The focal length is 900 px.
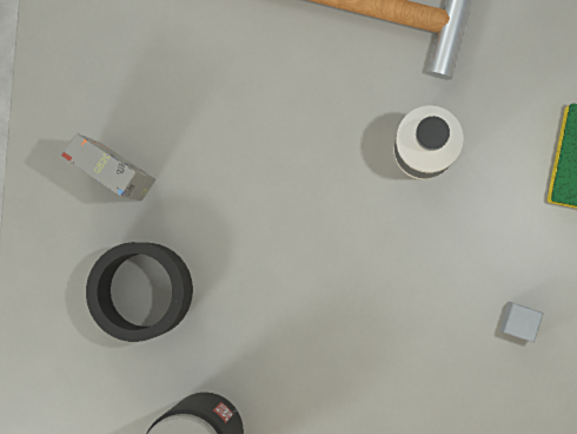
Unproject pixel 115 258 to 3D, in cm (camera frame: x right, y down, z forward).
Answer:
(-17.2, 4.2, 90.8)

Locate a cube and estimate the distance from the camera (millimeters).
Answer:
[521,321], 887 millimeters

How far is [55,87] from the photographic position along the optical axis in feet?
3.183

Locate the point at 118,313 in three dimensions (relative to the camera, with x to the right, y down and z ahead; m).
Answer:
(-0.178, 0.100, 0.953)

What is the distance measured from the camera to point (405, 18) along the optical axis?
91.7cm

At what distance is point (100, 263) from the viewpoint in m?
0.909

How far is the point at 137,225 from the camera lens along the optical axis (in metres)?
0.956

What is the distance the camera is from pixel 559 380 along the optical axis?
911 mm

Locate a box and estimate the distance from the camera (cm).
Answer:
(108, 168), 87.5 cm

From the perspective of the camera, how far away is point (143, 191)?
0.938 meters

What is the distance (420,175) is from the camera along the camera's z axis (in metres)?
0.884

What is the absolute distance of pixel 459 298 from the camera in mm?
923
